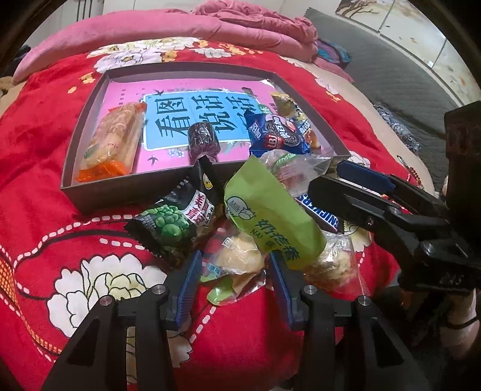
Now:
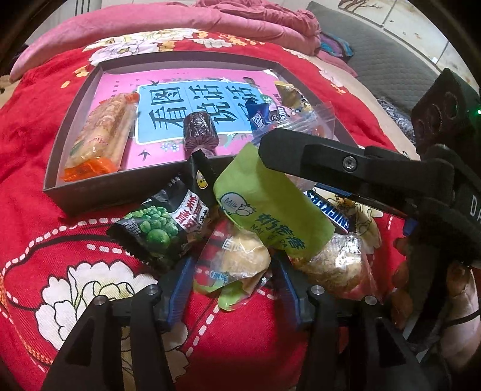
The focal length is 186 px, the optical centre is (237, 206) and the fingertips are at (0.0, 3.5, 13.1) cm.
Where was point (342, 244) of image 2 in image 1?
[334, 241]
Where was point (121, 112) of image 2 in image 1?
[131, 120]
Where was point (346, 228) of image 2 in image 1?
[336, 226]
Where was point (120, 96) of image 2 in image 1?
[130, 105]
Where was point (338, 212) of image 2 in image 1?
[329, 213]
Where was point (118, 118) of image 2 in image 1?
[129, 126]
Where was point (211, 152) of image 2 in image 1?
[213, 158]
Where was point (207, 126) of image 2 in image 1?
[210, 135]
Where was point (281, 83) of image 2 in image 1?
[277, 94]
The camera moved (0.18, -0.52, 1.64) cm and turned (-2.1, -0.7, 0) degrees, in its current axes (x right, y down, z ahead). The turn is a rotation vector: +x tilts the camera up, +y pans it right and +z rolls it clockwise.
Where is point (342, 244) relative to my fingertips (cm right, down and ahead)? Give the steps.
In image 1: (334, 241)
Lens distortion: too large to triangulate
Depth by eye ≈ 11.4 cm
Right of the camera ≈ 7.4 cm
Down from the camera ≈ 2.7 cm
From the fingertips = (right, down, depth) − fingertips = (7.4, 2.7, 11.4) − (0.0, 3.5, 13.1) = (7.4, -0.8, -1.7) cm
Would the fingertips close on that exact spot? no
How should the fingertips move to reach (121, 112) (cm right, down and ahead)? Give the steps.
In image 1: (131, 120)
Lens distortion: too large to triangulate
Depth by eye ≈ 11.8 cm
Right of the camera ≈ -9.7 cm
Down from the camera ≈ -7.9 cm
From the fingertips = (right, down, depth) − fingertips = (-9.7, -7.9, 11.8) − (0.0, 3.5, 13.1) = (-9.7, -11.4, -1.3) cm
Would the fingertips close on that exact spot? no
